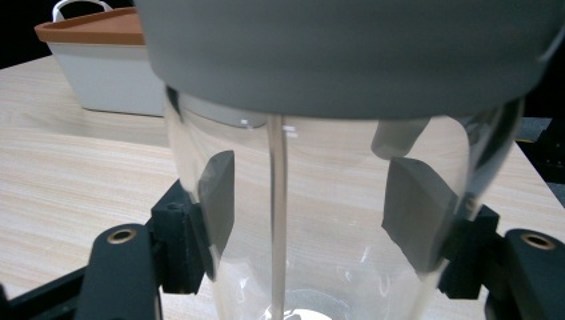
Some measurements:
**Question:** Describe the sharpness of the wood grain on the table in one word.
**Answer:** Soft

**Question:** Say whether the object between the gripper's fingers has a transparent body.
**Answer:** Yes, it's see-through.

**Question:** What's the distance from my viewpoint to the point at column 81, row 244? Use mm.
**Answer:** About 191 millimetres.

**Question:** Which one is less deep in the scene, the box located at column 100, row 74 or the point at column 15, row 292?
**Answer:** The point at column 15, row 292.

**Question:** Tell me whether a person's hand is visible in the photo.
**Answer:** No, there is no hand in view.

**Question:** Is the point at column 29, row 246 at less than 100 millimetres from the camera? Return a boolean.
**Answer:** False

